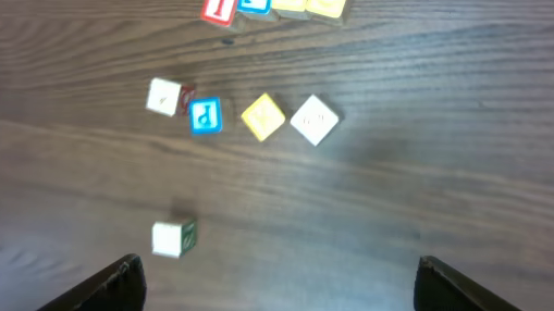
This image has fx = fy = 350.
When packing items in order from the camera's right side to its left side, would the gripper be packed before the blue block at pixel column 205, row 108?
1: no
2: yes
2

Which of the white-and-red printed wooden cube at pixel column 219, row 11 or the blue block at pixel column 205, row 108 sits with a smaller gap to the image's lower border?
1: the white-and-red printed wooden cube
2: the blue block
2

